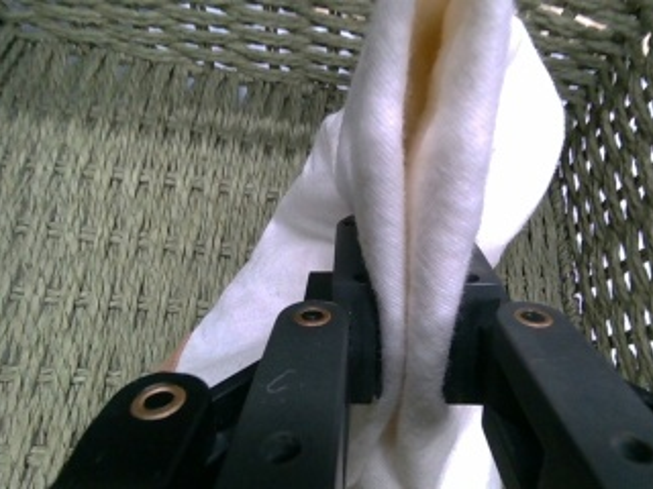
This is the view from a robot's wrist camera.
From this vantage point, how far off is the cloth @ (443, 172) in cm?
~7 cm
Camera-to-pixel (372, 106) range in cm?
~8 cm
